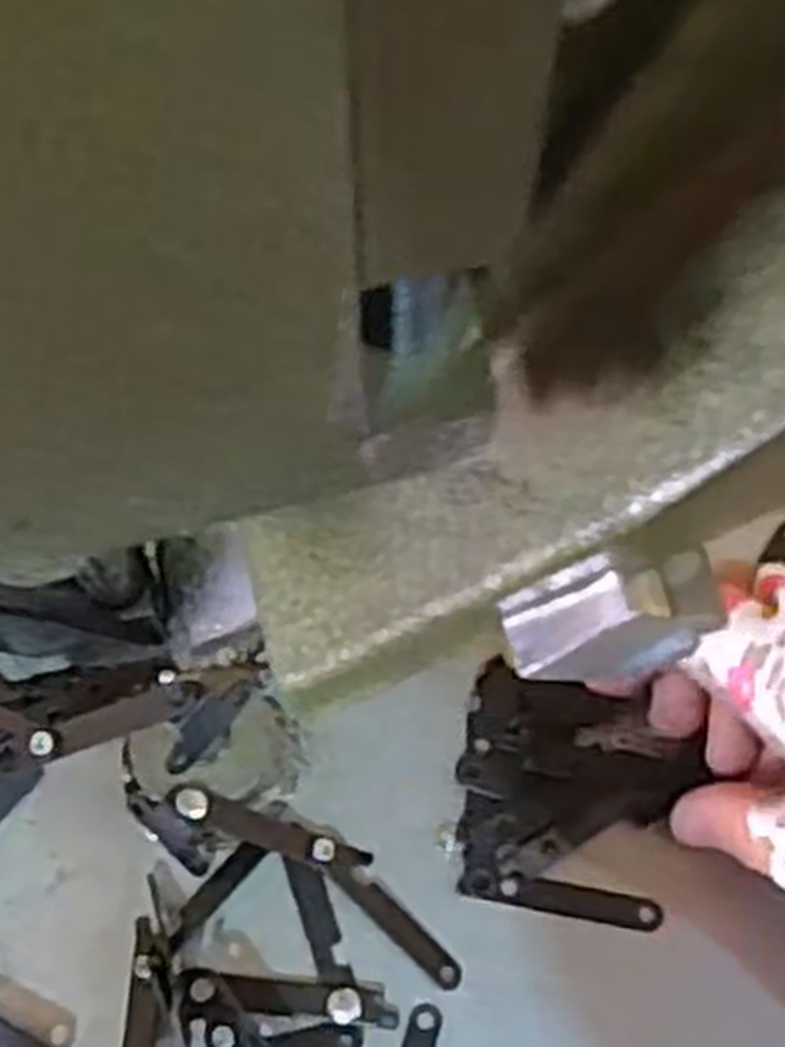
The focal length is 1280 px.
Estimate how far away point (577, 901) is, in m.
0.34
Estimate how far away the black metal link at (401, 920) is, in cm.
33.8
